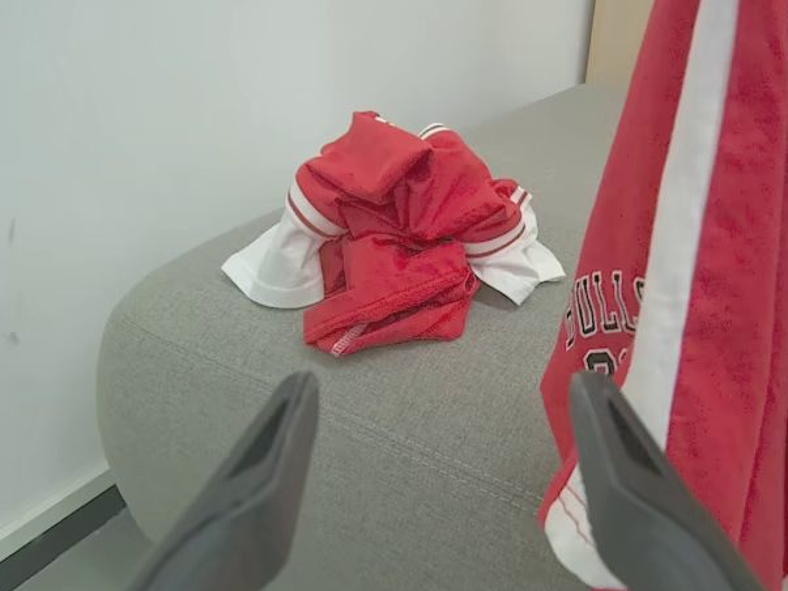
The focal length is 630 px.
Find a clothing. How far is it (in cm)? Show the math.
Position in the image: (401, 226)
Edges: (324, 351), (480, 161)
Size in the image = √((480 − 324)² + (351 − 161)²) = 246 px
Actual size ≈ 16.7 cm
Distance = focal length × actual size ÷ size in the image = 630 × 16.7 ÷ 246 = 42.8 cm
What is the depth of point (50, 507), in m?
0.65
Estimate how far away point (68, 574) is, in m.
0.66
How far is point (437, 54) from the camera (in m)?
1.01
